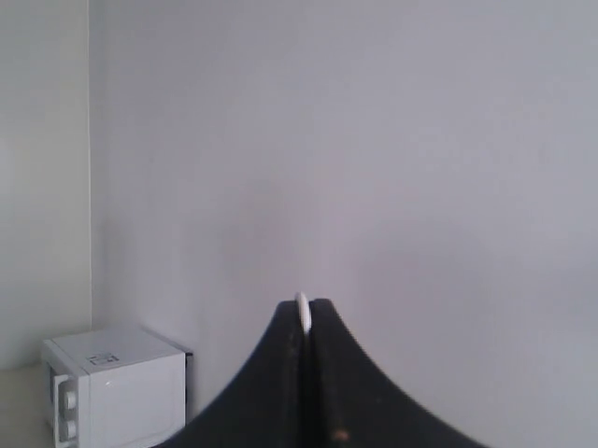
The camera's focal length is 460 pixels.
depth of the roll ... Not in frame
